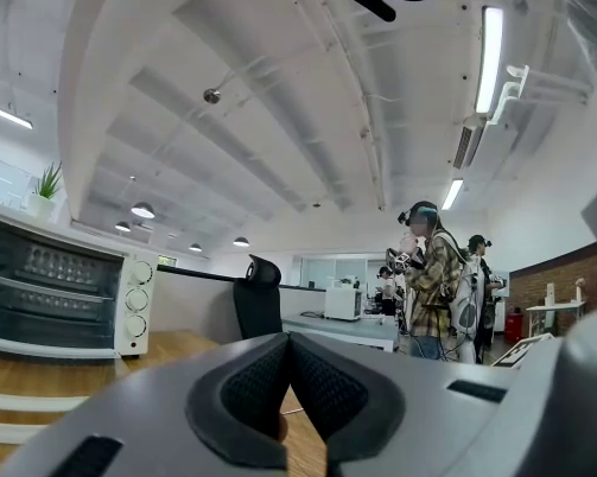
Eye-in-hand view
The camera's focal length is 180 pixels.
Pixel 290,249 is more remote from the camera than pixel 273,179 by 1.2 meters.
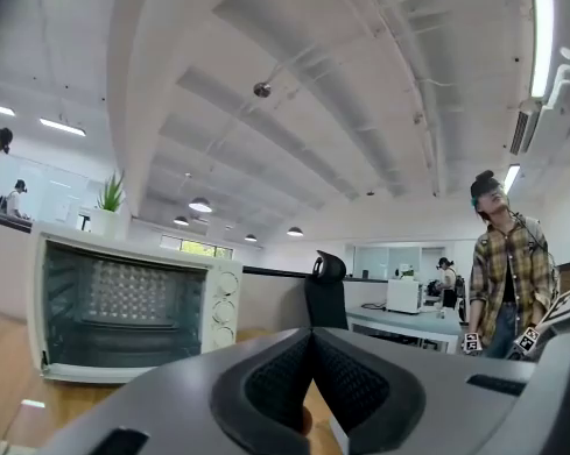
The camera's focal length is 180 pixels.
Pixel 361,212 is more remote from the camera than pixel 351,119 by 2.5 meters.
